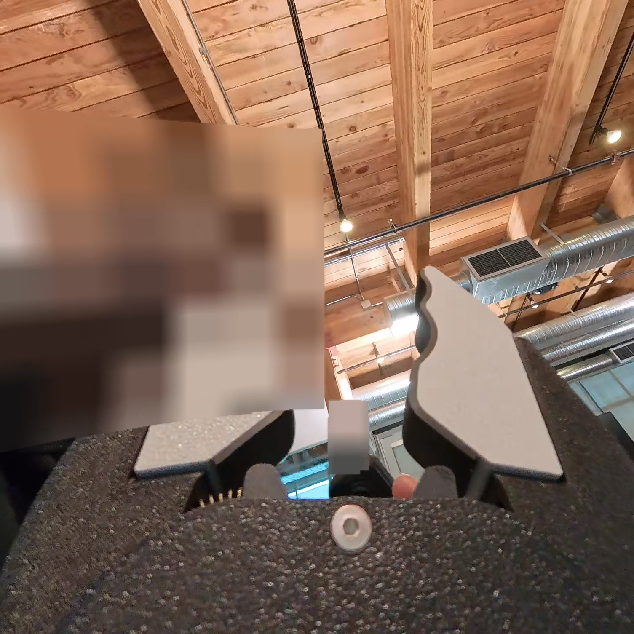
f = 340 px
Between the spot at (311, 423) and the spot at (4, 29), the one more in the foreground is the spot at (4, 29).
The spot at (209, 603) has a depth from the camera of 5 cm.
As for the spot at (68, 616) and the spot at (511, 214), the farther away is the spot at (511, 214).
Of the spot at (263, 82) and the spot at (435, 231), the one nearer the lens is the spot at (263, 82).
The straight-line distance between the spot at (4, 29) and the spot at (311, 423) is 442 cm.
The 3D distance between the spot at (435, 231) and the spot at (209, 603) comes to 374 cm.
